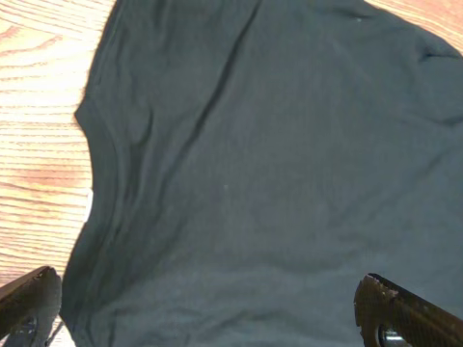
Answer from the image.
Input: The black cloth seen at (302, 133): nearer than 5 inches to the end effector's fingertips? Write 1 for yes and 0 for no.
Output: 0
